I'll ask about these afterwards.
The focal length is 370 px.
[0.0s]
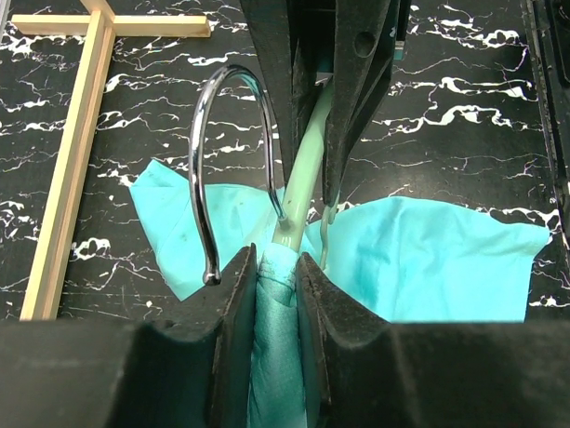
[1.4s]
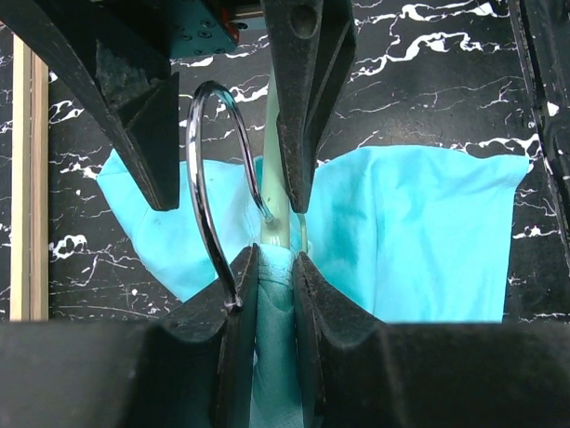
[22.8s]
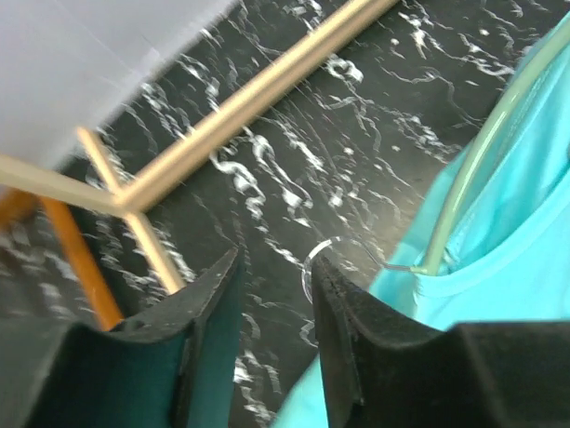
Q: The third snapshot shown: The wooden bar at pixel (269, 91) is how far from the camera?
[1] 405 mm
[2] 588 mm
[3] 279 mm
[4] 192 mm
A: 1
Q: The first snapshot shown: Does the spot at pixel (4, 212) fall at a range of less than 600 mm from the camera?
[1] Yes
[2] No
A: 1
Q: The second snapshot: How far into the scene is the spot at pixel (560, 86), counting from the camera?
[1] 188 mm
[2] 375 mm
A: 2
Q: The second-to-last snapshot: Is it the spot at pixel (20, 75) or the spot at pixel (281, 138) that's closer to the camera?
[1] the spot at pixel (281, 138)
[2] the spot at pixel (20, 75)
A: 1
